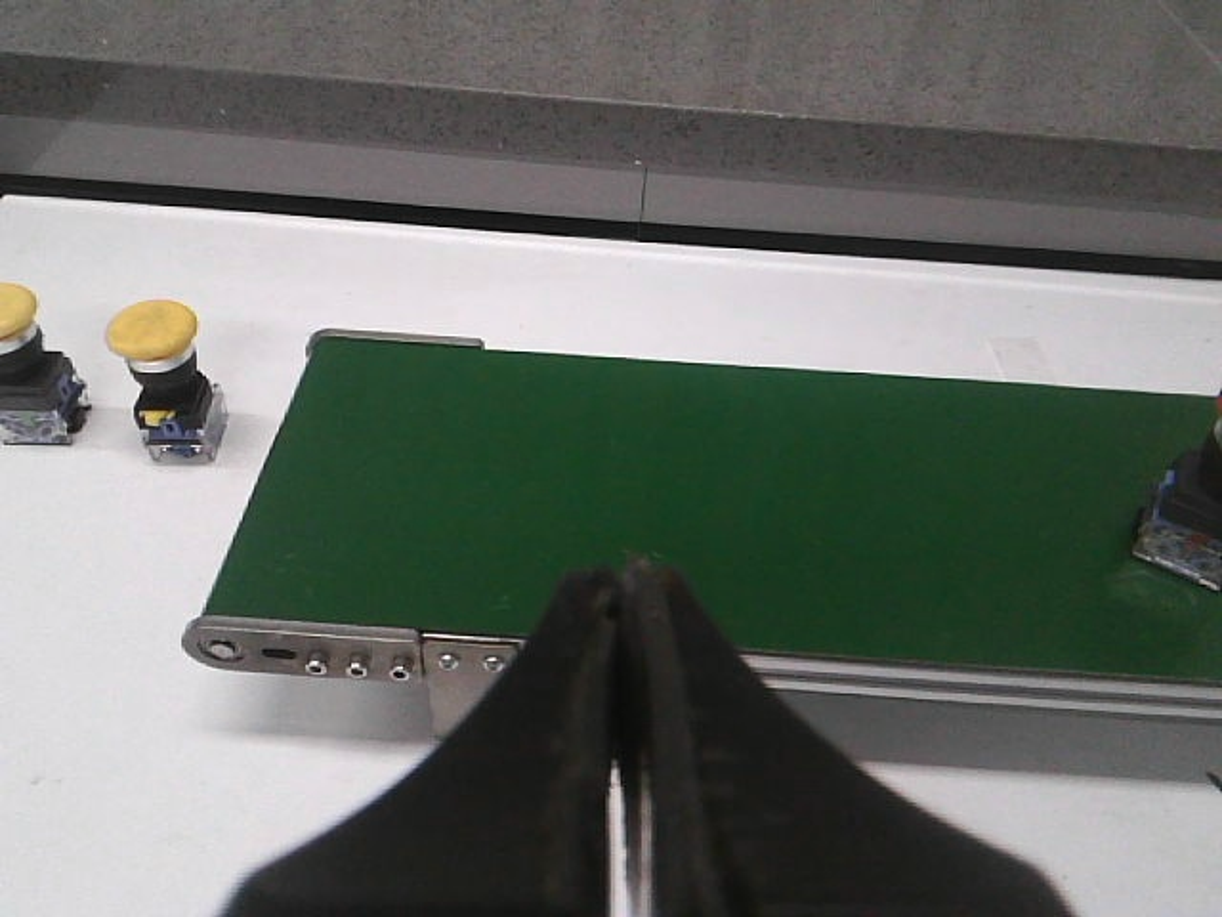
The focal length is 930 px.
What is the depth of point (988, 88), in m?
0.582
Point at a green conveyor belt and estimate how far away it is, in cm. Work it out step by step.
Pixel: (860, 516)
Endpoints: (261, 477), (1128, 535)
Apparent size = √((1128 - 261)² + (535 - 477)²) = 869 px
Actual size ≈ 33.8 cm
Distance = focal length · actual size / apparent size = 930 · 33.8 / 869 = 36.2 cm
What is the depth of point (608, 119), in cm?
55.5
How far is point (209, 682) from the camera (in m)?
0.378
